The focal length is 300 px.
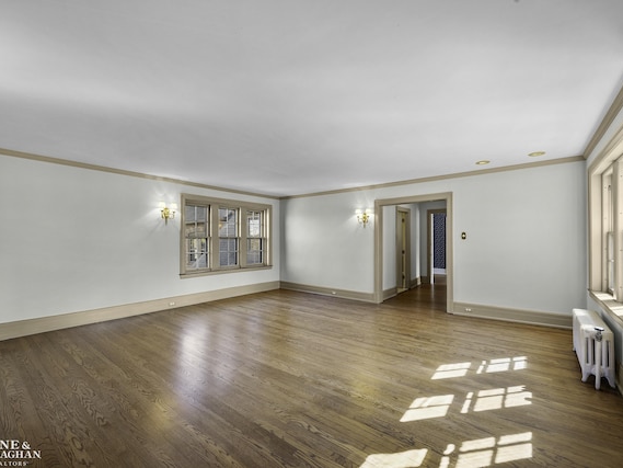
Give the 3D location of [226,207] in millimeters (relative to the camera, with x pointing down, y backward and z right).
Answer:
(-603, -6981, -1947)

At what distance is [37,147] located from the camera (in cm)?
404

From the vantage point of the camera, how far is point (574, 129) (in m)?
3.17

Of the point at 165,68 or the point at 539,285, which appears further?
the point at 539,285

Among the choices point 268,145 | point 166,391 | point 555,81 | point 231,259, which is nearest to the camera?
point 555,81

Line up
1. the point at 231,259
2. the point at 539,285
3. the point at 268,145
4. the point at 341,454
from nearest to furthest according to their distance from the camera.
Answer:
the point at 341,454
the point at 268,145
the point at 539,285
the point at 231,259

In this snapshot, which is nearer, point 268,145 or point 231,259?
point 268,145

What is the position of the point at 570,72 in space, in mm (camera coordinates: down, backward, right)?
(-1146, -2079, 1849)

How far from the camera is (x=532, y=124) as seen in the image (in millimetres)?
3022

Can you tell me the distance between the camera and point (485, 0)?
4.72ft

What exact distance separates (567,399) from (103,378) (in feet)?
13.6

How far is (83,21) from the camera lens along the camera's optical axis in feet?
5.46

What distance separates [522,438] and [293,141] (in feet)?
11.1

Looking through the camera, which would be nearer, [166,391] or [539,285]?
[166,391]

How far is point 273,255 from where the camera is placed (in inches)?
313

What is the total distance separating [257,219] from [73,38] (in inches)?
240

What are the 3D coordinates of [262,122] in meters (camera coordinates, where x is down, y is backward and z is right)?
(-1.11, -3.03, -0.49)

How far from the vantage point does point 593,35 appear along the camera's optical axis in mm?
1685

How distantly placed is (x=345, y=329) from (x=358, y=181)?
2876mm

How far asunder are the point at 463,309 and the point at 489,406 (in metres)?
3.04

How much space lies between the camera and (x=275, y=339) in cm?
404

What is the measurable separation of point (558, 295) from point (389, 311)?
2574 millimetres

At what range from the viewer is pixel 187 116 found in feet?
9.63
